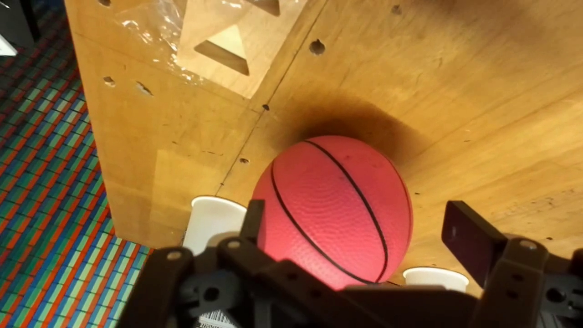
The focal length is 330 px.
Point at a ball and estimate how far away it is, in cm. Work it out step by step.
Position in the image: (337, 200)
Endpoints: (264, 173), (408, 245)
Size in pixels = sqrt((408 - 264)^2 + (245 - 173)^2) = 161 px
Physical size ≈ 10.4 cm
Distance = focal length * physical size / size in pixels = 330 * 10.4 / 161 = 21.3 cm
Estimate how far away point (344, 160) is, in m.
0.208
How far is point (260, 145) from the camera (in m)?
0.300
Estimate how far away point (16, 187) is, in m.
0.898
